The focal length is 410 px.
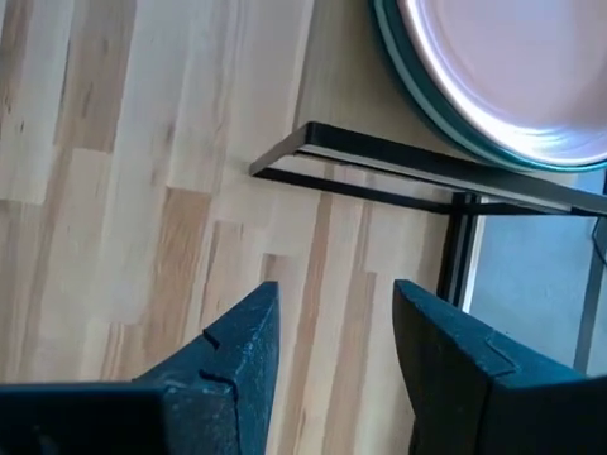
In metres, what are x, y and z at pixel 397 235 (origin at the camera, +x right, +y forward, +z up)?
(0.093, 0.406, -0.008)

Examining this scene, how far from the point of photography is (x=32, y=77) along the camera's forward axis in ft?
1.011

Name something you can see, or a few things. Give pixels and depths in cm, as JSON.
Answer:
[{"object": "tabletop", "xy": [118, 190], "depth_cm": 33.1}]

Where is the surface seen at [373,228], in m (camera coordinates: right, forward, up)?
(0.068, 0.398, -0.001)

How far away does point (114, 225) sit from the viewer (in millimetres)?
332

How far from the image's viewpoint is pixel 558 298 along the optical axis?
1570 millimetres

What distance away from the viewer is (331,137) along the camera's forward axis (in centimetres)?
19.1

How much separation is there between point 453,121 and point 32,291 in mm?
325

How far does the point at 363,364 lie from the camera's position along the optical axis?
1.324ft

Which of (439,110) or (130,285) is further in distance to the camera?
(130,285)

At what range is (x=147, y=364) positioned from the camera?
13.62 inches

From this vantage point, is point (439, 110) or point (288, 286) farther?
point (288, 286)

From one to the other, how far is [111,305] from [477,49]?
316mm

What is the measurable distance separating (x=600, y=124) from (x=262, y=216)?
0.249 metres

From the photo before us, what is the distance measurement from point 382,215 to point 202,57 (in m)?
0.215

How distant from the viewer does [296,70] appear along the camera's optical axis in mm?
367

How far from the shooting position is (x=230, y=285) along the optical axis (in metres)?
0.362

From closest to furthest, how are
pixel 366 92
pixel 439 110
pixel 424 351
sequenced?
pixel 424 351 → pixel 439 110 → pixel 366 92
